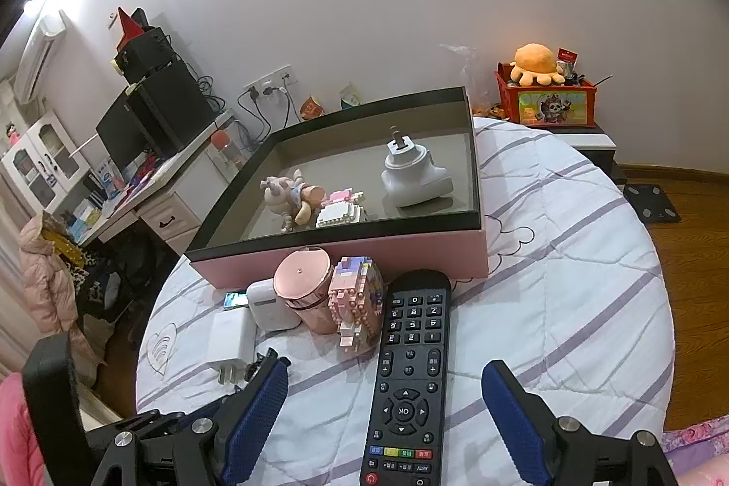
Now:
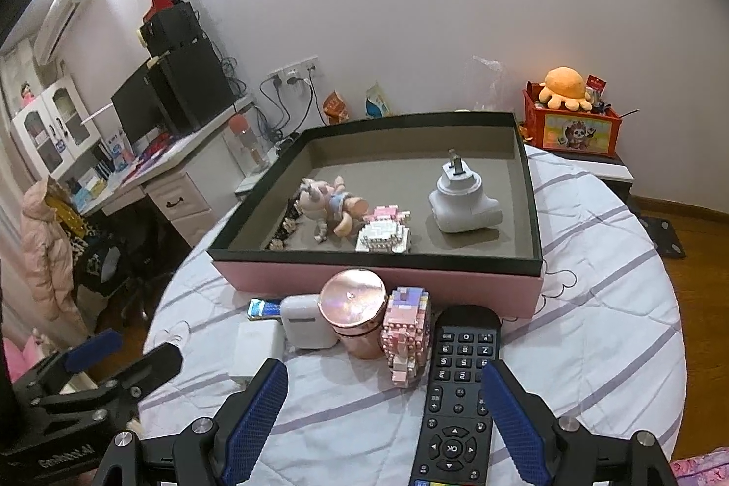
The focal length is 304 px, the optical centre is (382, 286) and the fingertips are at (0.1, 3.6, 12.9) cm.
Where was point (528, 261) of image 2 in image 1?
[465, 214]
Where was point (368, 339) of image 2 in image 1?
[321, 312]
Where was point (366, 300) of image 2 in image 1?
[313, 273]
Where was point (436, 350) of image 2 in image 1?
[387, 317]
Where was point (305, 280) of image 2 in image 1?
[267, 266]
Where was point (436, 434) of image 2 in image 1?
[388, 397]
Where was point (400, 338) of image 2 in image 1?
[340, 303]
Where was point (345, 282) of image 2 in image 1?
[296, 259]
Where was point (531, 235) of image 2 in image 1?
[472, 191]
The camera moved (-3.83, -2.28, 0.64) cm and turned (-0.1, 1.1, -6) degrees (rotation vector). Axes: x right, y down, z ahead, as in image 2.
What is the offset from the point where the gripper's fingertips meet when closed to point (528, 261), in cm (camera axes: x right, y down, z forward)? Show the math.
Match in image 1: (465, 214)
Lens distortion: too large to triangulate
Depth by eye ≈ 16.5 cm
Right of the camera ≈ 8.6 cm
Down from the camera ≈ -1.4 cm
From the fingertips = (right, down, depth) - fingertips = (8.6, -1.4, 16.5) - (0.1, 3.6, 12.9) = (8.5, -5.0, 3.6) cm
Would the fingertips close on that exact spot? no
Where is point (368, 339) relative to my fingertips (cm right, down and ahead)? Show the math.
Match in image 1: (321, 312)
Lens distortion: small
Without the rotation = (321, 312) rotated by (0.1, -1.1, 6) degrees = (313, 305)
Parallax in x = 313 - 368 = -55 px
Pixels from centre = 313 - 382 = -69 px
Depth = (focal length · move right - pixels from centre · move ahead) / parallax = (304 · (-3.83) - (-69) · 0.64) / (-55) = (-1164.32 - (-44.16)) / (-55) = -1120.16 / (-55) = 20.4 cm
Right of the camera = (x - centre x) · depth / focal length = (368 - 382) · 20.4 / 304 = -0.9 cm
Down from the camera = (y - centre y) · depth / focal length = (339 - 286) · 20.4 / 304 = 3.6 cm
From the fingertips = (right, down, depth) - fingertips = (-0.9, 3.6, 20.4) - (0.1, 3.6, 12.9) = (-1.0, 0.0, 7.5) cm
Would the fingertips close on that exact spot? no
